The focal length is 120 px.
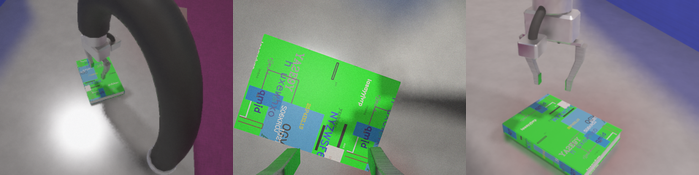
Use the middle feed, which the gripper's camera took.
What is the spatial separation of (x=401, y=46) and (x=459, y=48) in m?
0.09

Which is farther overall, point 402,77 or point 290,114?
point 402,77

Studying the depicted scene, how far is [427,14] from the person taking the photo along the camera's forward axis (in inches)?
7.15

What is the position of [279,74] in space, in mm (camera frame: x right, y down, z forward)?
(-92, -17, 157)

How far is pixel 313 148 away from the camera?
16.2 cm

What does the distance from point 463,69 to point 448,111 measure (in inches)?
2.73

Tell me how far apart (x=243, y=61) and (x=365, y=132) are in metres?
0.21

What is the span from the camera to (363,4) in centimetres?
17.9

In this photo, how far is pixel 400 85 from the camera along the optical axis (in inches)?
7.27

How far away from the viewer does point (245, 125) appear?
0.16m

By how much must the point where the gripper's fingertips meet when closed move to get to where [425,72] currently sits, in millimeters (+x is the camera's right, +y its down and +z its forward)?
(129, -75, 94)

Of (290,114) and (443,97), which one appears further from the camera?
(443,97)

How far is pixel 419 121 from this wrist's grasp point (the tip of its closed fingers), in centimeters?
15.4

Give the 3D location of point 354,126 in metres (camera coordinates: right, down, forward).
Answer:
(0.006, 0.053, 0.162)

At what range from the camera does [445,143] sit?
0.19 meters

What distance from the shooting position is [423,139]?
7.42 inches

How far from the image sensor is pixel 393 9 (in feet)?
0.59

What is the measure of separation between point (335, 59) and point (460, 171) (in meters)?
0.26

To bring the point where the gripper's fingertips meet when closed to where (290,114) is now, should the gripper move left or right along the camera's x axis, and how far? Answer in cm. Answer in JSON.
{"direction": "left", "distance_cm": 6.7}

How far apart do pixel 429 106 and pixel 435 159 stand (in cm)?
8.6

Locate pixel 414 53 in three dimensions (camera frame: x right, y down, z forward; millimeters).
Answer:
(100, -52, 183)

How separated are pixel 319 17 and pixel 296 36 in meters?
0.04

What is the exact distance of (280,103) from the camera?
159mm
